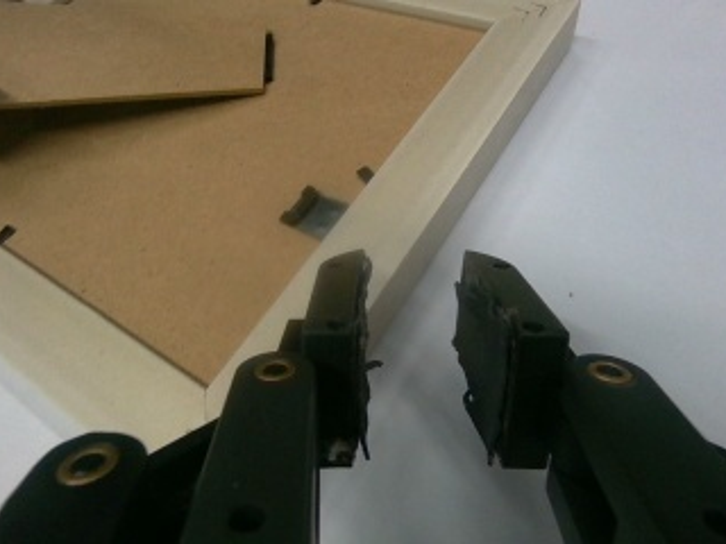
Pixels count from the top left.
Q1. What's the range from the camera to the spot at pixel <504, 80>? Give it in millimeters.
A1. 152 mm

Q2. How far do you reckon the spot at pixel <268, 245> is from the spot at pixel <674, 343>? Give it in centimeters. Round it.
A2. 10 cm

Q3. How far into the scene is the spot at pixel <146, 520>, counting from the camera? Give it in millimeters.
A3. 56 mm

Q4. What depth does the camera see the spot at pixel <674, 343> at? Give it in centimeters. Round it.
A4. 12 cm

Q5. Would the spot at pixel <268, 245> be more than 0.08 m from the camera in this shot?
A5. yes

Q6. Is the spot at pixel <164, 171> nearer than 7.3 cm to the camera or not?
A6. no

